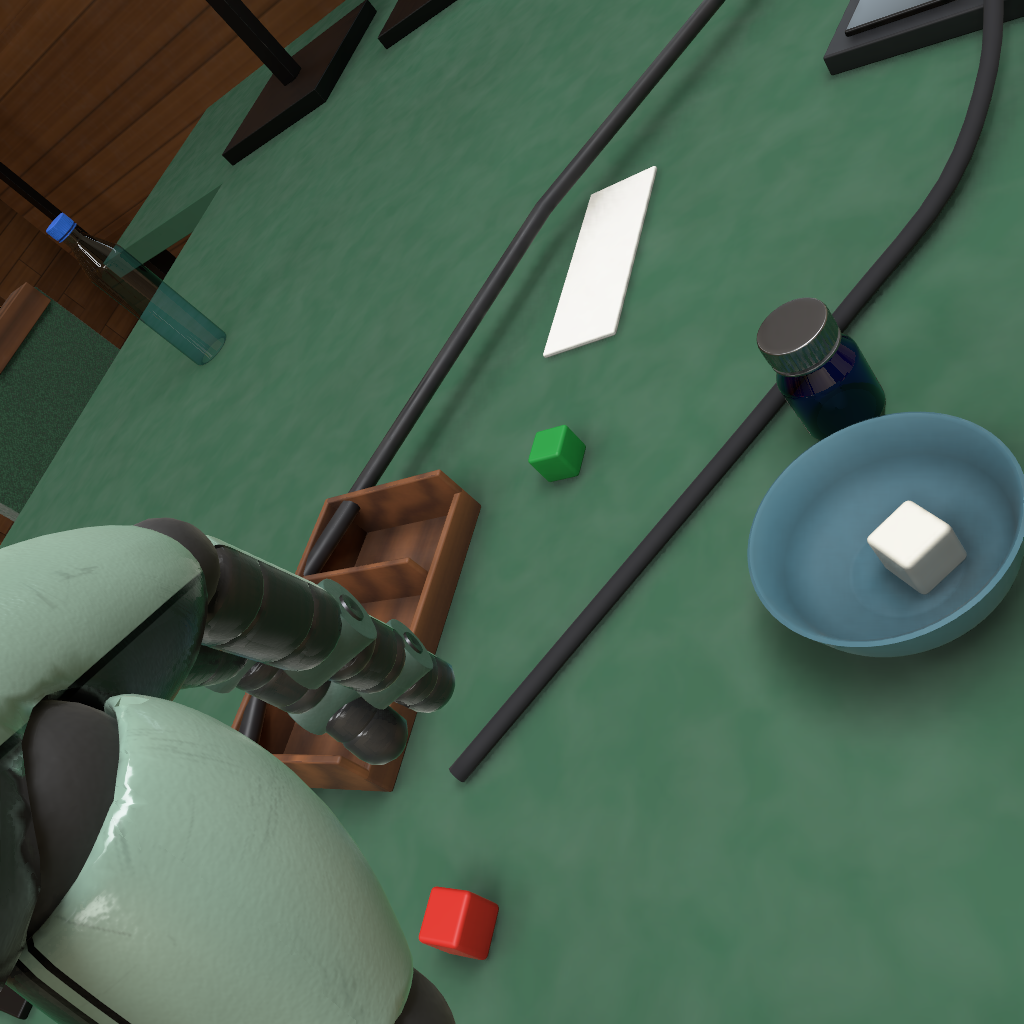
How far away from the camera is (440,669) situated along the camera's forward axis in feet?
0.581

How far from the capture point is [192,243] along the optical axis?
5.622 feet

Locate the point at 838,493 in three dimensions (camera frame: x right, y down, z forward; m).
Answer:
(0.167, -0.009, 0.467)

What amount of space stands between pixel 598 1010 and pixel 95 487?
1.091 meters

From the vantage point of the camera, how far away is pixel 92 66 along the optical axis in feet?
8.297

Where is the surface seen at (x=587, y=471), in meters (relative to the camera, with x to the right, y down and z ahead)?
(0.052, -0.028, 0.634)

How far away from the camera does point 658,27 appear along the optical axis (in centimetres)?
96.4

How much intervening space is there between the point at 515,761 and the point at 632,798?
86mm

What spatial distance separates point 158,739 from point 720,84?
87.1 centimetres

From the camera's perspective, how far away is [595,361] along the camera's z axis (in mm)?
701

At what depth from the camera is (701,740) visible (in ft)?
1.516

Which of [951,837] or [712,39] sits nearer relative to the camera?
[951,837]

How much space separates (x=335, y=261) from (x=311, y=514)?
46.8 centimetres

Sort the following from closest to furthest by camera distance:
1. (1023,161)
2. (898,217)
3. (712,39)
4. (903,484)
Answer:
(903,484) → (1023,161) → (898,217) → (712,39)

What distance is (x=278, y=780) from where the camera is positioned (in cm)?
8.0

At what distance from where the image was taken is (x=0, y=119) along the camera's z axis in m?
2.782

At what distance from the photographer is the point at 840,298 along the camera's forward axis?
0.575m

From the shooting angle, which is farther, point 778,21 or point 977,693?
point 778,21

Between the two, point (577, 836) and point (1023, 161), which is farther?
point (1023, 161)

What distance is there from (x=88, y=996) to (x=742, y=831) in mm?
396

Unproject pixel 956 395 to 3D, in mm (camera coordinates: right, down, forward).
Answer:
(234, -61, 482)

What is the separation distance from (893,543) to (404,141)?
1060mm

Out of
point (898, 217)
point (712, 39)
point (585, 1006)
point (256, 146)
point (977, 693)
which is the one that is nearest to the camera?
point (977, 693)
